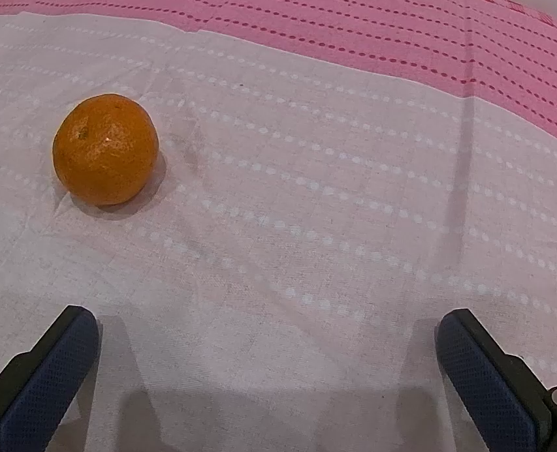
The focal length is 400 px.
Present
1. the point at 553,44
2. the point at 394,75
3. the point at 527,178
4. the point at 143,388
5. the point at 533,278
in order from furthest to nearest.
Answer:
the point at 553,44 → the point at 394,75 → the point at 527,178 → the point at 533,278 → the point at 143,388

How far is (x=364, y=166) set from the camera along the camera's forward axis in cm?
14.7

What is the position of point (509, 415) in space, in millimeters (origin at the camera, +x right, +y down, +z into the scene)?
(49, 41, 68)

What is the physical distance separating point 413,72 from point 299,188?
9.4 cm

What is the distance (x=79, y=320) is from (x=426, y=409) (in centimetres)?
9.8

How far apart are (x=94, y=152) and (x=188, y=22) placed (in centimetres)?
12.5

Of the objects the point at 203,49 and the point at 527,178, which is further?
the point at 203,49

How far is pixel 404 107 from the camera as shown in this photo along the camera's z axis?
166mm

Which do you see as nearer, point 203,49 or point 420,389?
point 420,389

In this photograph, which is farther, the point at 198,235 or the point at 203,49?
the point at 203,49

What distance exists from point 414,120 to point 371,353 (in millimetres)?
102

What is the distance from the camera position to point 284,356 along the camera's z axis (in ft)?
0.36

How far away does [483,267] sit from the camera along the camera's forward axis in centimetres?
12.5

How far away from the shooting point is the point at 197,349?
110 mm

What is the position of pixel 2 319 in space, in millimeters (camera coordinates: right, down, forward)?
(-91, 33, 109)

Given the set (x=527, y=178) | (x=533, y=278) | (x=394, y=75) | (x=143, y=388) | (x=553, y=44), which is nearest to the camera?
(x=143, y=388)

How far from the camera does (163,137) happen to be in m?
0.15

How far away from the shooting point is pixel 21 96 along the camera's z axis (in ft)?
0.55

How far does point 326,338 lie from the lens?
113mm

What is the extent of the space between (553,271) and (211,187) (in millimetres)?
131

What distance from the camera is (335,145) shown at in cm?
15.3

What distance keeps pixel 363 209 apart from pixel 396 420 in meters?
0.07

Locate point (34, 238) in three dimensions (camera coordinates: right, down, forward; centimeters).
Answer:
(-8.8, 0.6, 12.6)
